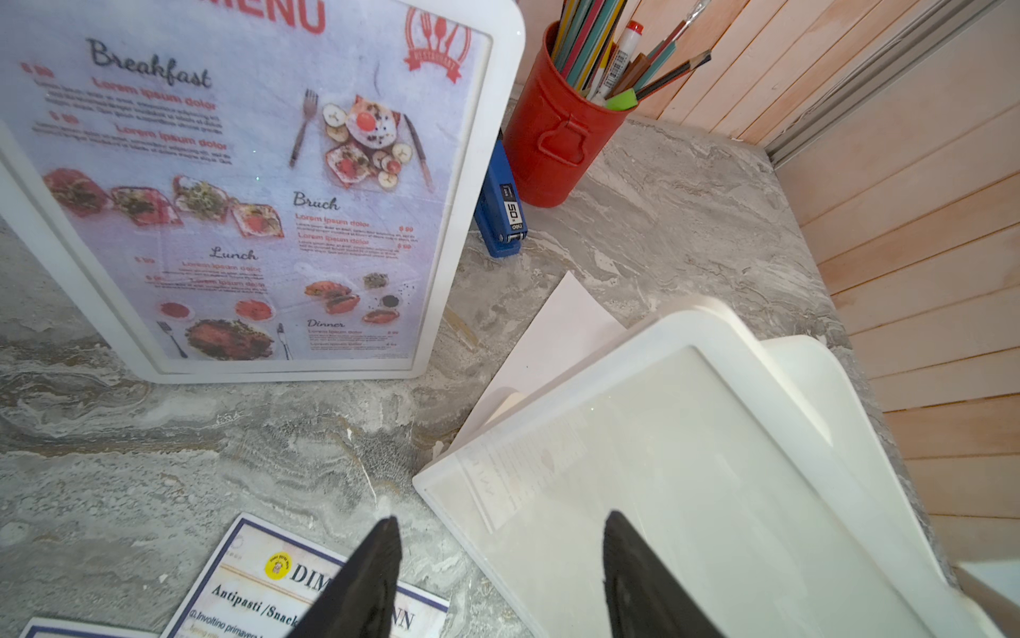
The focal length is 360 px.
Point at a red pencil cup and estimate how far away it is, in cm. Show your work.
Position in the image: (558, 131)
Edge pixels: (520, 96), (597, 154)
Size in pixels = √((597 − 520)² + (154 − 96)²) = 96 px
Actual size ≈ 8.1 cm
Depth = focal length × actual size / size in pixels = 360 × 8.1 / 96 = 30.4 cm
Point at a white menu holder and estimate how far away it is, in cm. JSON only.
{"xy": [706, 430], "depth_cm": 11.1}
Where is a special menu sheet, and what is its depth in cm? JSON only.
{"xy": [239, 138], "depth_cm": 12.1}
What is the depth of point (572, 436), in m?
0.144
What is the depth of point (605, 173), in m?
0.429
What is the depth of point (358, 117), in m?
0.124
